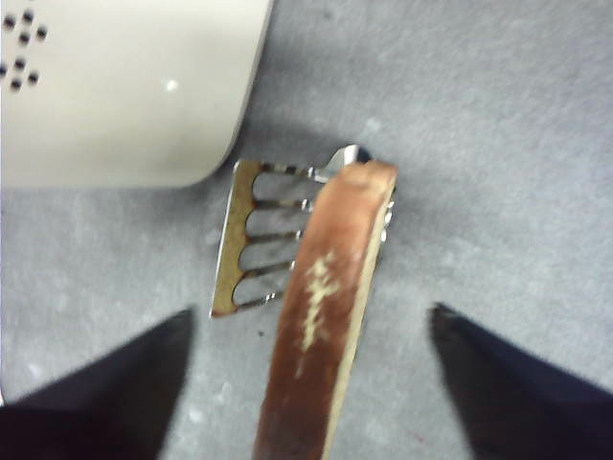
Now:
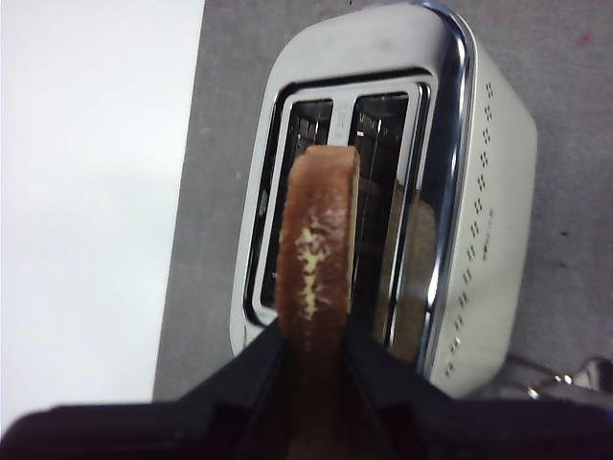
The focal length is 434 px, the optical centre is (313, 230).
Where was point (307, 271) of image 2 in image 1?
moved
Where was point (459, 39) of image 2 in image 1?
out of view
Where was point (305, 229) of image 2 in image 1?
moved
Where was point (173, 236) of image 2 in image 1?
out of view
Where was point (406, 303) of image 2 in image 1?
out of view
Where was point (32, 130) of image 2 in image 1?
out of view
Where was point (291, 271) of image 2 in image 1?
moved
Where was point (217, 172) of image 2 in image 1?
out of view
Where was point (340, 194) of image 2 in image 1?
moved
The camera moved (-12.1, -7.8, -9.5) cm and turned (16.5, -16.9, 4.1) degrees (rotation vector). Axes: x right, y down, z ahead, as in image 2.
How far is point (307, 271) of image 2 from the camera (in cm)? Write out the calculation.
Same point in image 1: it moved, so can't triangulate
Estimated depth ≈ 9.7 cm
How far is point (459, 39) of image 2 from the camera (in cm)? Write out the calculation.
Same point in image 1: out of view, so can't triangulate
Estimated depth ≈ 23.3 cm
